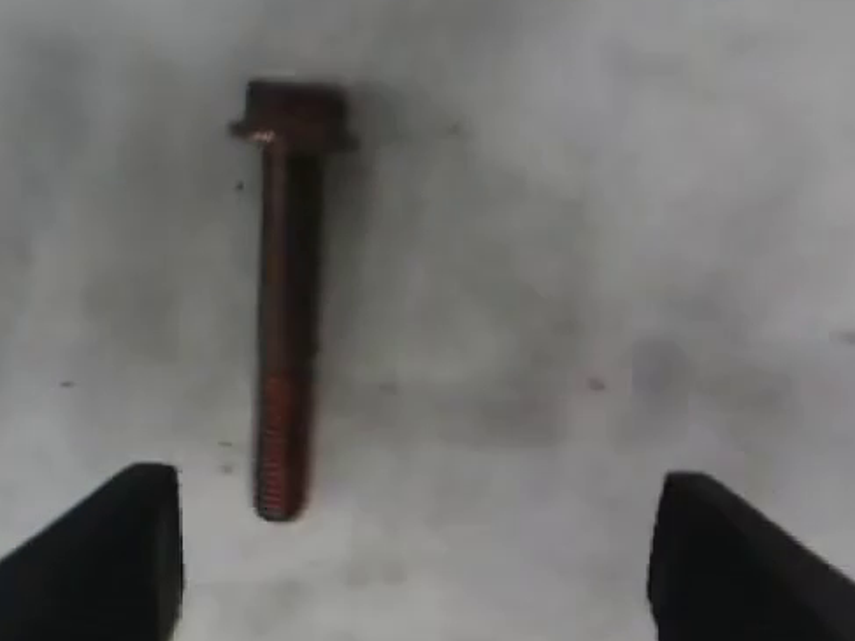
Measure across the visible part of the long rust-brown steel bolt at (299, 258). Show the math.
Real size ≈ 6.3 cm
Endpoints: (290, 83), (310, 444)
Size in the image = √((310 − 290)² + (444 − 83)²) = 362 px
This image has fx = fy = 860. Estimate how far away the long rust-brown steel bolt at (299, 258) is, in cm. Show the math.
Distance from the camera = focal length × real size / size in the image = 860 × 6.3 / 362 = 15.0 cm
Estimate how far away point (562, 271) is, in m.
0.153
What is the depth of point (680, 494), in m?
0.109
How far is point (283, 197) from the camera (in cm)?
14.0
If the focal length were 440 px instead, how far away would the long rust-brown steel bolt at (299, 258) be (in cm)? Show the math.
Distance from the camera = focal length × real size / size in the image = 440 × 6.3 / 362 = 7.7 cm
